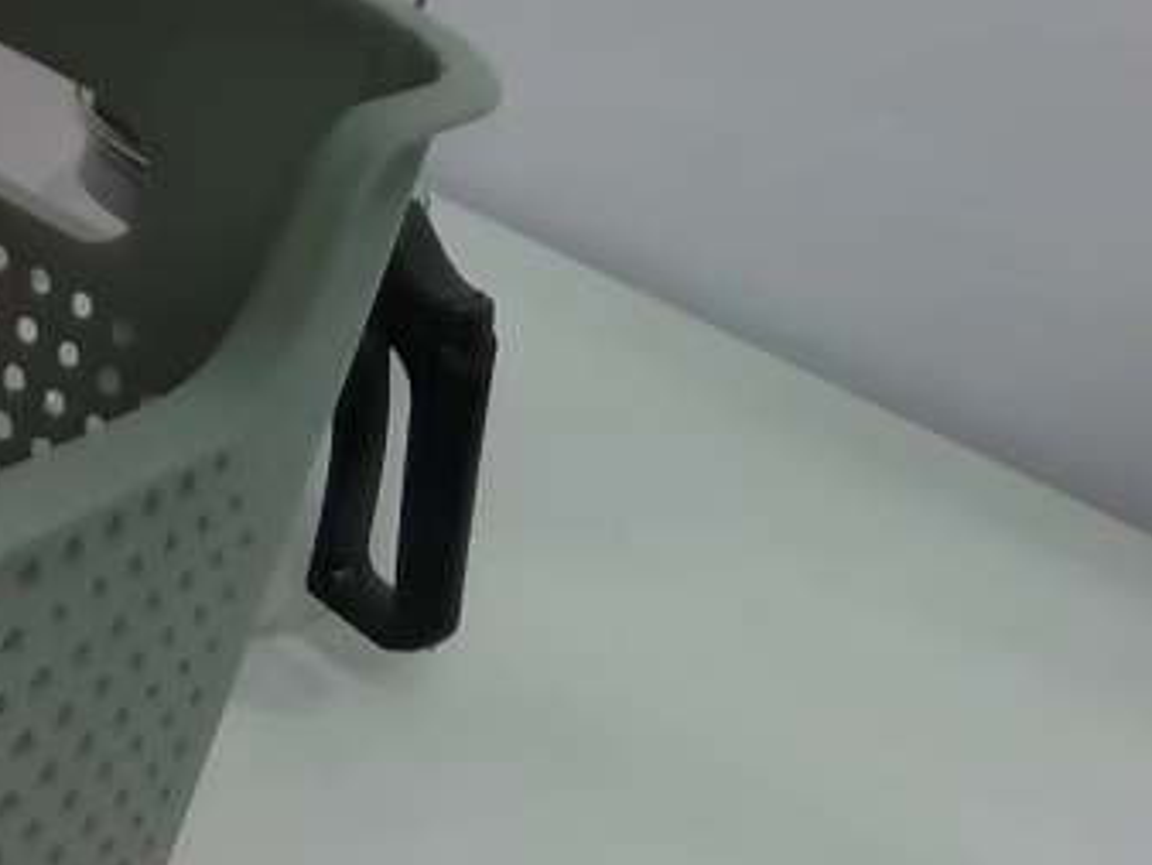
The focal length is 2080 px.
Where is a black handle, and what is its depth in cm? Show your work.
Pixel: (435, 316)
Opposite edges: (378, 645), (442, 247)
Size in the image = √((442 - 378)² + (645 - 247)²) = 403 px
Actual size ≈ 10.1 cm
Depth = focal length · actual size / size in the image = 2080 · 10.1 / 403 = 52.1 cm
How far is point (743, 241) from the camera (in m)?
0.916
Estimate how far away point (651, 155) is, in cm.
91.6
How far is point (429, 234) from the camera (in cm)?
50.3
